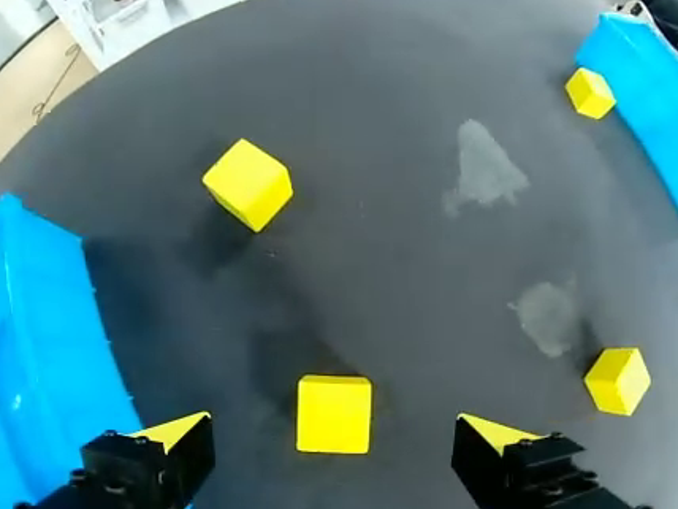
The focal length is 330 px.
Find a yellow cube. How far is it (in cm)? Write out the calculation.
Location: (333, 414)
Endpoints: (297, 413), (371, 416)
Span in the image = √((371 − 297)² + (416 − 413)²) = 74 px
Physical span ≈ 3.0 cm
Distance from the camera = focal length × physical span / span in the image = 330 × 3.0 / 74 = 13.4 cm
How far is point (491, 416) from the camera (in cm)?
15.9
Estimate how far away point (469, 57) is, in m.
0.197
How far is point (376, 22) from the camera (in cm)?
20.0
